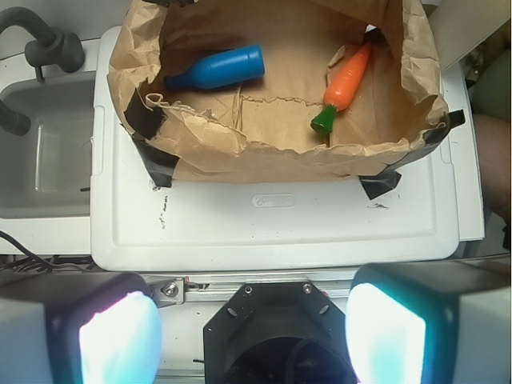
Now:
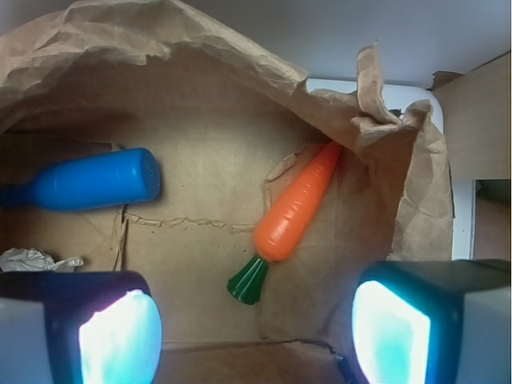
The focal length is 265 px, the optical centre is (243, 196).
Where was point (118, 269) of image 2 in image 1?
[238, 124]
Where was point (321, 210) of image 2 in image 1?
[363, 88]
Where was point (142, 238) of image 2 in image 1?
[251, 109]
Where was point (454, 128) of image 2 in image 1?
[438, 36]
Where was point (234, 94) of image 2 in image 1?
[304, 20]
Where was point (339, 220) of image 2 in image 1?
[375, 93]
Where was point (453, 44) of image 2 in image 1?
out of view
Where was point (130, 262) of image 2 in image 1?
[243, 123]
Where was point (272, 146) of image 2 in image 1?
[328, 52]
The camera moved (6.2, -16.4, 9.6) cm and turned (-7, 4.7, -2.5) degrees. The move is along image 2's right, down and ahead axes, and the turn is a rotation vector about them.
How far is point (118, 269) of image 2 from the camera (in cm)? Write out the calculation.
Match in image 1: (238, 124)
Lens distortion: small
Corrected for the turn = (238, 124) rotated by (7, -4.7, 2.5) degrees = (220, 87)
Shift in y = 87 - 269 = -182 px
Pixels from centre = 87 - 196 = -109 px
Depth = (focal length * move down - pixels from centre * move ahead) / shift = (265 * (-16.4) - (-109) * 9.6) / (-182) = (-4346 - (-1046.4)) / (-182) = -3299.6 / (-182) = 18.1 cm
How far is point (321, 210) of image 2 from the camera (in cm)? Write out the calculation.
Match in image 1: (363, 88)
Lens distortion: small
Corrected for the turn = (363, 88) rotated by (7, -4.7, 2.5) degrees = (349, 58)
Shift in y = 58 - 210 = -152 px
Pixels from centre = 58 - 196 = -138 px
Depth = (focal length * move down - pixels from centre * move ahead) / shift = (265 * (-16.4) - (-138) * 9.6) / (-152) = (-4346 - (-1324.8)) / (-152) = -3021.2 / (-152) = 19.9 cm
